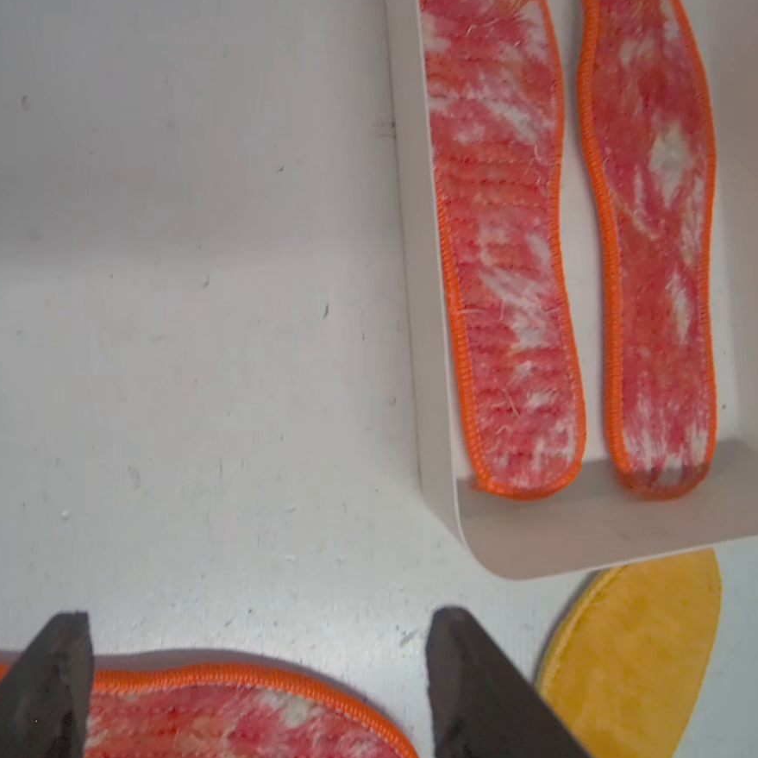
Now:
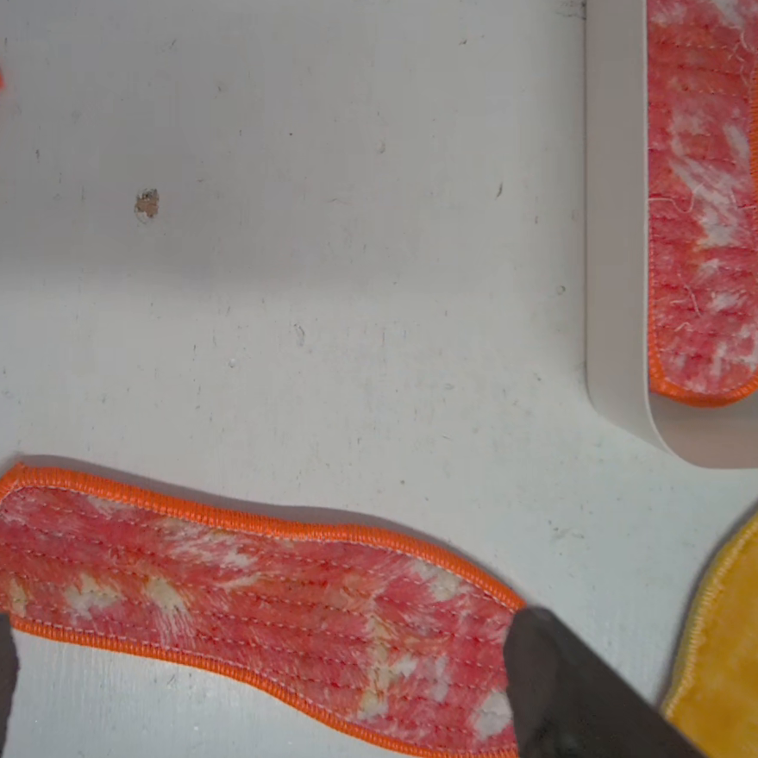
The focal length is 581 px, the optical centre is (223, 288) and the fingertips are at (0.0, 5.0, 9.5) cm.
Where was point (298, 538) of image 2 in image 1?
[143, 690]
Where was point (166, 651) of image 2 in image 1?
out of view
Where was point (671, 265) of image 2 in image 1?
[488, 371]
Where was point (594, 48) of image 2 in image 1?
[403, 166]
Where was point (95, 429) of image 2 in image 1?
out of view
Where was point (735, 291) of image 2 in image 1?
[547, 390]
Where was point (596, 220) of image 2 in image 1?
[417, 333]
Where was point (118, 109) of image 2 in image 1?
out of view
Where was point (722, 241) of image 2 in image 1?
[532, 344]
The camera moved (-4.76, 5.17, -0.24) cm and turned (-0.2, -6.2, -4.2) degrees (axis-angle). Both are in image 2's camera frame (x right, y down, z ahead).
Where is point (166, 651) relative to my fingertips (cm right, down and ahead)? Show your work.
Match in image 1: out of view, so can't triangulate
Estimated depth ~ 23.5 cm
Right of the camera ~ -2.4 cm
Down from the camera ~ 13.8 cm
From the fingertips = (right, down, depth) - fingertips = (-2.4, 13.8, 23.5) - (0.0, 5.0, 9.5) = (-2.4, 8.8, 14.0) cm
Between the fingers? no
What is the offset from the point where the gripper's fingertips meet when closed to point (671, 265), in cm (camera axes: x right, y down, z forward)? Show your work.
Match in image 1: (488, 371)
Lens distortion: small
Without the rotation = (488, 371) rotated by (0.2, 6.2, 4.2) degrees = (561, 396)
Parallax in y = 396 - 265 = 131 px
Pixels from centre = 396 - 288 = 108 px
Depth = (focal length * move down - pixels from centre * move ahead) / parallax = (581 * 5.17 - 108 * (-0.24)) / 131 = (3003.77 - (-25.92)) / 131 = 3029.69 / 131 = 23.1 cm
Right of the camera = (x - centre x) * depth / focal length = (671 - 223) * 23.1 / 581 = 17.8 cm
Down from the camera = (y - centre y) * depth / focal length = (265 - 288) * 23.1 / 581 = -0.9 cm
From the fingertips = (right, down, depth) - fingertips = (17.8, -0.9, 23.1) - (0.0, 5.0, 9.5) = (17.8, -5.9, 13.6) cm
Between the fingers? no
